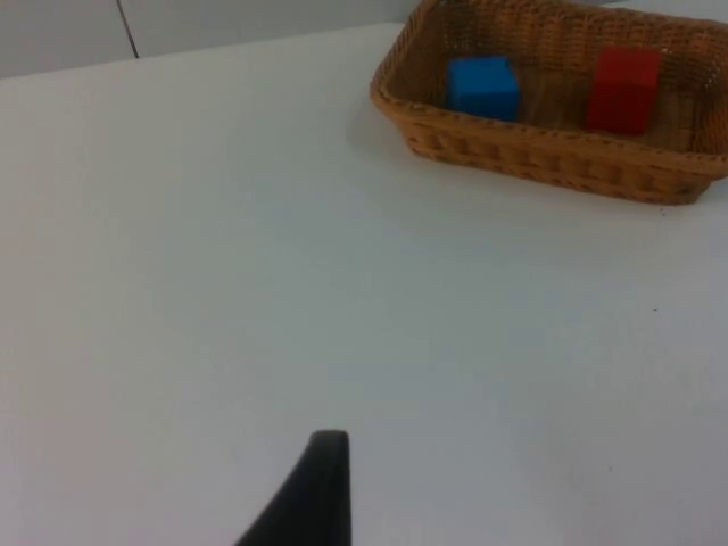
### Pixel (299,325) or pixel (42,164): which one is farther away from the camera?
Pixel (42,164)

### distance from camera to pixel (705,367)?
45.8 cm

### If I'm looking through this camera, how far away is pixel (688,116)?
61.0 cm

